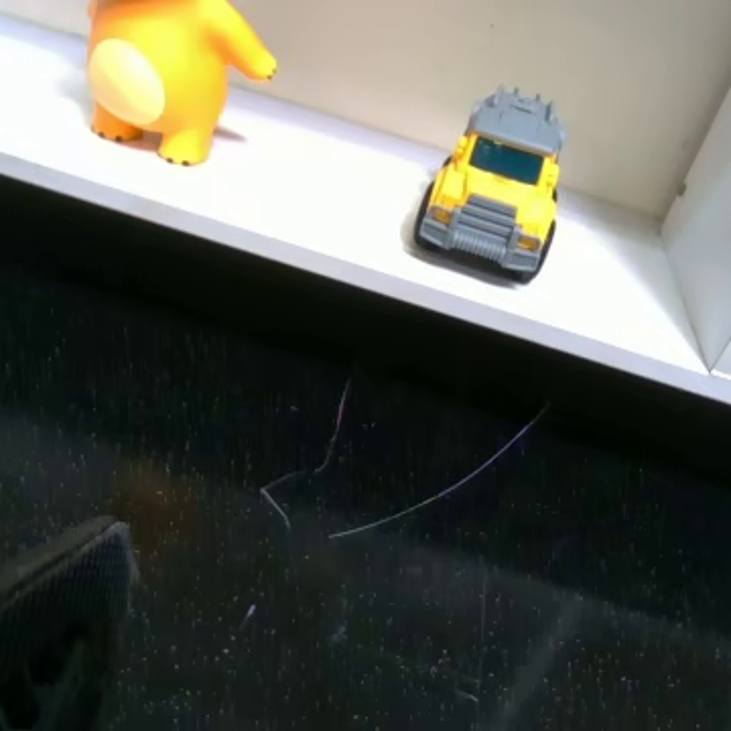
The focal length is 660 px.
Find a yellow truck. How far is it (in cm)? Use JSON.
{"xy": [488, 214], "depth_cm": 29.1}
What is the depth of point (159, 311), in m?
0.390
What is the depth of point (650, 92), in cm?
40.8
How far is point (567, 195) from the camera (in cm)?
43.9
